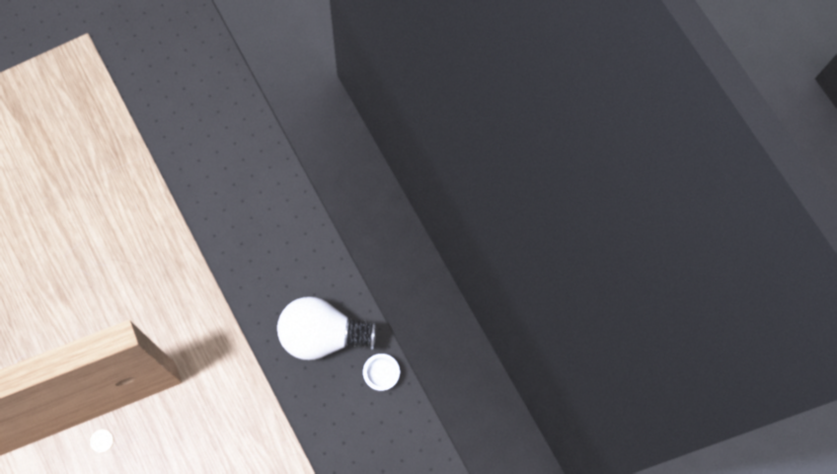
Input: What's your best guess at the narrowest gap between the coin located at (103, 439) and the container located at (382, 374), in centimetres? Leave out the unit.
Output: 22.7
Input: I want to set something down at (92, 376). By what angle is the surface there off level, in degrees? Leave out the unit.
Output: 90
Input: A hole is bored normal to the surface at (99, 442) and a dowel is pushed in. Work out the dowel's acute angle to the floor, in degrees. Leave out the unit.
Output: 90
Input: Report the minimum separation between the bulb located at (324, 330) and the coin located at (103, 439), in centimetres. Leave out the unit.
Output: 16.9
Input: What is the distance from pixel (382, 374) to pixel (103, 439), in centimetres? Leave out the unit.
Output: 25.2
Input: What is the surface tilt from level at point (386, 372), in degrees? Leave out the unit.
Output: 0
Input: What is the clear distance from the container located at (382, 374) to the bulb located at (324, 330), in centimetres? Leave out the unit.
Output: 0.7
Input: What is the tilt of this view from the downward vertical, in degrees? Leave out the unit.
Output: 18
